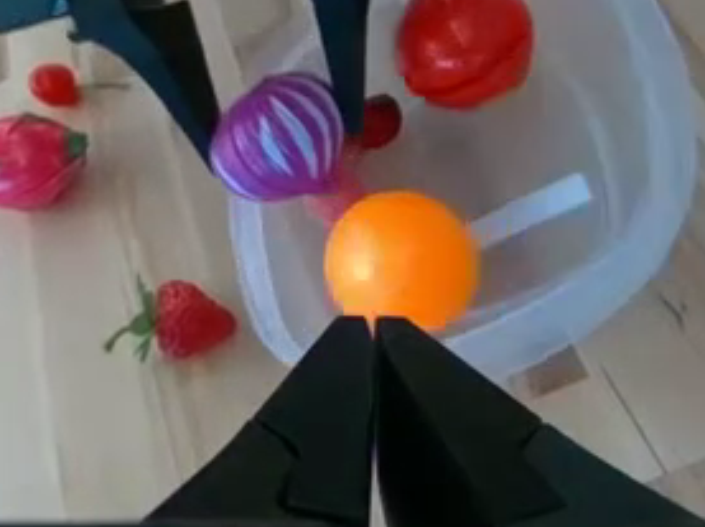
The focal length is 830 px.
- true width of the purple striped toy onion located at [281, 136]: 4.7 cm.
- the red tomato located at [469, 39] z distance from camera: 30.2 cm.
- range the red tomato located at [469, 39] to the pink fruit located at [11, 156]: 22.5 cm.
- further back: the strawberry located at [176, 322] or the pink fruit located at [11, 156]: The pink fruit.
- distance from camera to the purple striped toy onion located at [281, 136]: 27.9 cm.
- the orange ball located at [398, 255]/the tupperware located at [624, 72] closer to camera: The orange ball.
